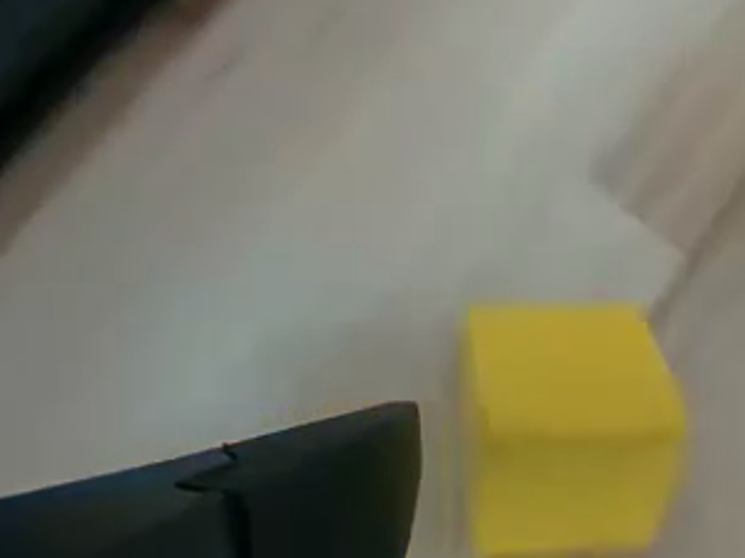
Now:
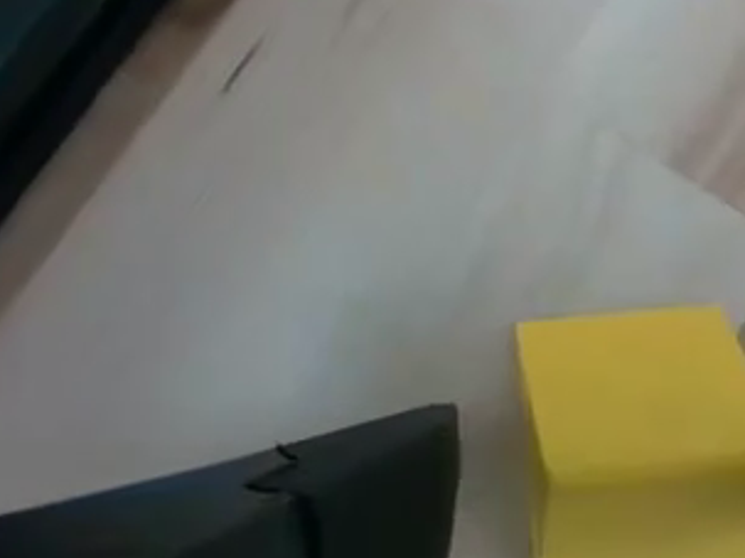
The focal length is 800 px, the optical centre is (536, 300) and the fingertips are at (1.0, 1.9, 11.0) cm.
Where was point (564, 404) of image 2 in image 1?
[508, 378]
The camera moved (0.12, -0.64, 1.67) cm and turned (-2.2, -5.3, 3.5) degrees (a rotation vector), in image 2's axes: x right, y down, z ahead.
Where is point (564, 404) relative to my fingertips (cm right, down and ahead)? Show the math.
Match in image 1: (508, 378)
Lens distortion: small
Without the rotation = (508, 378) rotated by (2.2, 5.3, -3.5) degrees = (586, 346)
Disparity in y = 346 - 404 = -58 px
Pixels from centre = 346 - 300 = 46 px
Depth = (focal length × move down - pixels from centre × move ahead) / disparity = (800 × (-0.64) - 46 × 1.67) / (-58) = (-512 - 76.82) / (-58) = -588.82 / (-58) = 10.2 cm
Right of the camera = (x - centre x) × depth / focal length = (564 - 536) × 10.2 / 800 = 0.4 cm
Down from the camera = (y - centre y) × depth / focal length = (404 - 300) × 10.2 / 800 = 1.3 cm
From the fingertips = (right, down, depth) - fingertips = (0.4, 1.3, 10.2) - (1.0, 1.9, 11.0) = (-0.6, -0.6, -0.8) cm
Between the fingers? yes
